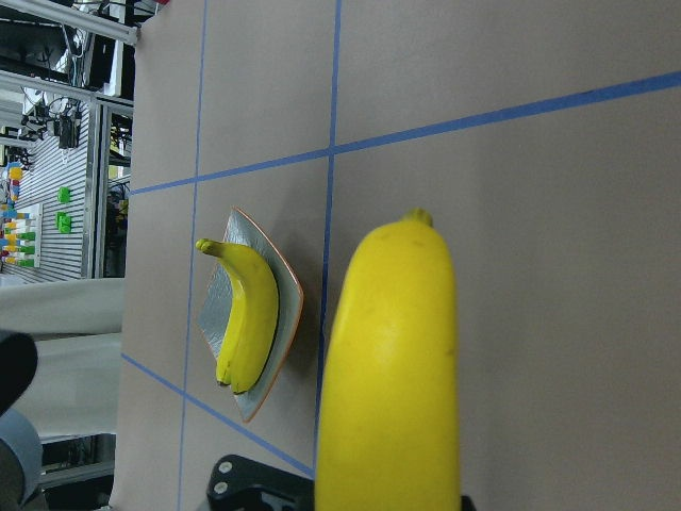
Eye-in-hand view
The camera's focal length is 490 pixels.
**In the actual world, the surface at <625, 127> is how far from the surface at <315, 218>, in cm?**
roughly 36.5 cm

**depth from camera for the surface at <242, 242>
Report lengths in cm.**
64.8 cm from the camera.

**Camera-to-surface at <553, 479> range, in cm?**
I'd say 37.7 cm.

